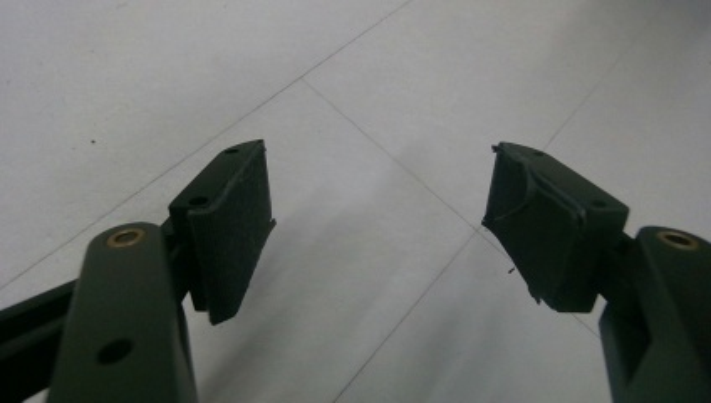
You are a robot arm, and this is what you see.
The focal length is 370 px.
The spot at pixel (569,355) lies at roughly 11.8 centimetres from the camera.
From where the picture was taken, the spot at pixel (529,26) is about 17.6 centimetres away.
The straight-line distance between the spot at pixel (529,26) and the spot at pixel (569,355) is 14.8 centimetres.
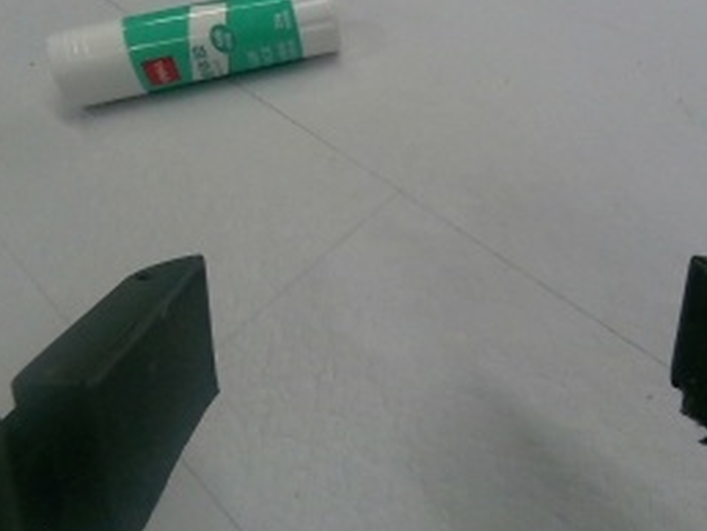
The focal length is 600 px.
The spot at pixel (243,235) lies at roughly 17.7 centimetres from the camera.
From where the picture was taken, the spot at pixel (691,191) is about 16.9 centimetres away.
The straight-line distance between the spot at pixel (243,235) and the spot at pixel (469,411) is 8.2 centimetres.
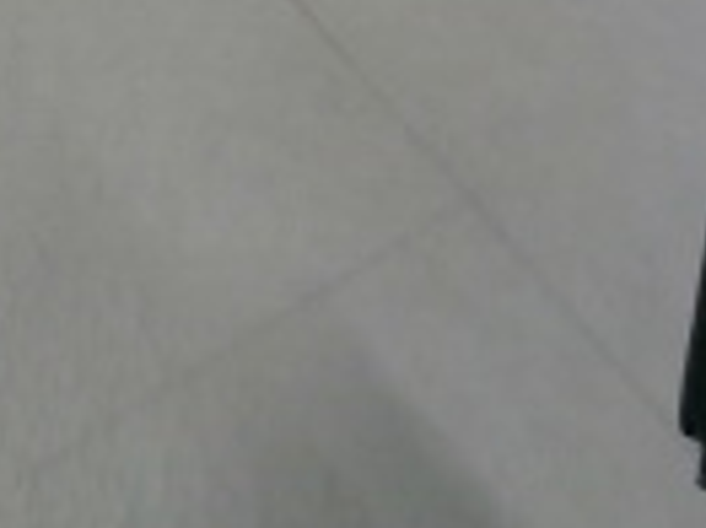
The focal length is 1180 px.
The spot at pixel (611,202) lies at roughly 16.6 centimetres from the camera.
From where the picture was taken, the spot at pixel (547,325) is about 15.7 centimetres away.
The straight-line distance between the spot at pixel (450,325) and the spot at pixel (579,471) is 2.3 centimetres.
